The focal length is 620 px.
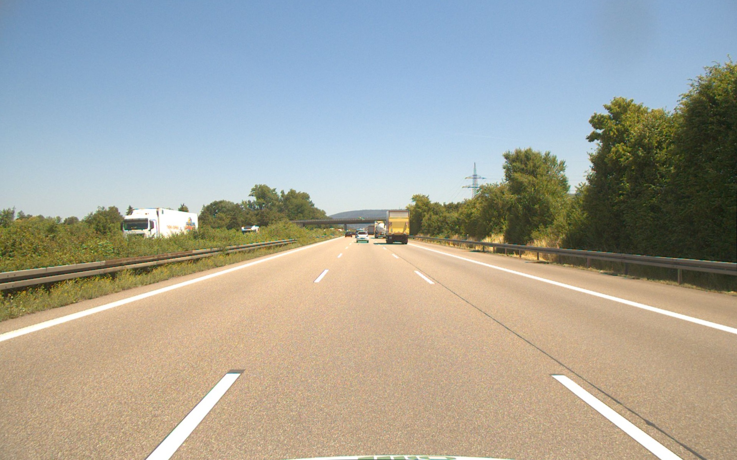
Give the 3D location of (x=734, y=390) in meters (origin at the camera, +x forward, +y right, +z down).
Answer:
(6.05, 3.52, 1.53)

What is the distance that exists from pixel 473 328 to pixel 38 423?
6.48 metres

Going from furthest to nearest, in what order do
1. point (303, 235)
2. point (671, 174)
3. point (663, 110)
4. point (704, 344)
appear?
point (303, 235)
point (663, 110)
point (671, 174)
point (704, 344)

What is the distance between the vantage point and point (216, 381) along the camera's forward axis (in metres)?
6.31

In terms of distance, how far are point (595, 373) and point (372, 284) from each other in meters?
11.5

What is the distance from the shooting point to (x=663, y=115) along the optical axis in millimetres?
28028

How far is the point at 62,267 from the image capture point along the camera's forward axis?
13.3m

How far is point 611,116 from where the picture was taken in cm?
3192

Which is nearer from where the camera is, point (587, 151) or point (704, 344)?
point (704, 344)

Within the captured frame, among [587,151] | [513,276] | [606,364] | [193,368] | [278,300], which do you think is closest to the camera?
[193,368]

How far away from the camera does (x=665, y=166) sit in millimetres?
26971

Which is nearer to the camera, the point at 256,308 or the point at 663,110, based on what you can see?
the point at 256,308

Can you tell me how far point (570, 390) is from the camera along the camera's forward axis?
19.9ft

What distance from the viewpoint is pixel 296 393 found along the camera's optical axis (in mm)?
5903

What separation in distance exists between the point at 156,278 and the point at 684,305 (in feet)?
44.8

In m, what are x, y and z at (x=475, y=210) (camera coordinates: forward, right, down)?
(71.26, 11.65, -1.71)

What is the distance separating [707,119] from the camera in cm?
2239

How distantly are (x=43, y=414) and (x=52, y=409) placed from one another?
101 millimetres

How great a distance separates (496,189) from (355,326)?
5594 centimetres

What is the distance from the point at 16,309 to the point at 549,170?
43571 mm

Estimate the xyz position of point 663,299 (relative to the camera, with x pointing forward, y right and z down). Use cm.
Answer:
(1439, 670, 162)

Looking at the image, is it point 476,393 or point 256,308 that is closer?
point 476,393

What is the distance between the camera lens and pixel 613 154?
99.1ft
